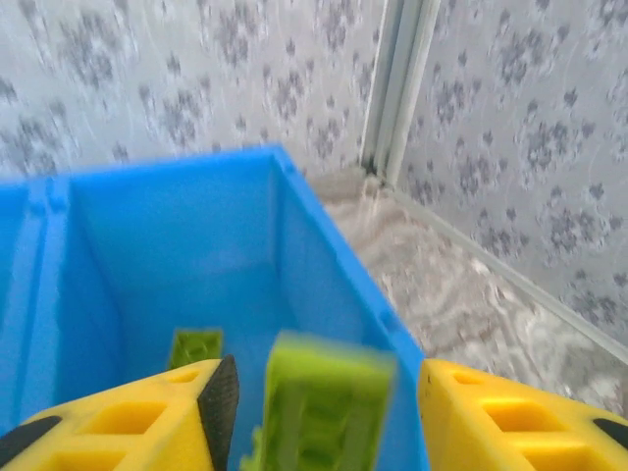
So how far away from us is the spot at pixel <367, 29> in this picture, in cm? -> Roughly 41.5 cm.
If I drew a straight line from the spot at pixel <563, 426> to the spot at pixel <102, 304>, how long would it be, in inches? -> Roughly 10.1 in.
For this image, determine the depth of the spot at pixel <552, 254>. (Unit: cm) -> Roughly 39.9 cm.
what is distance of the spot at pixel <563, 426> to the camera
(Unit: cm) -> Roughly 6.0 cm.
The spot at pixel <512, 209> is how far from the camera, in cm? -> Roughly 41.8 cm.
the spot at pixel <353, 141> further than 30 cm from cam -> Yes.
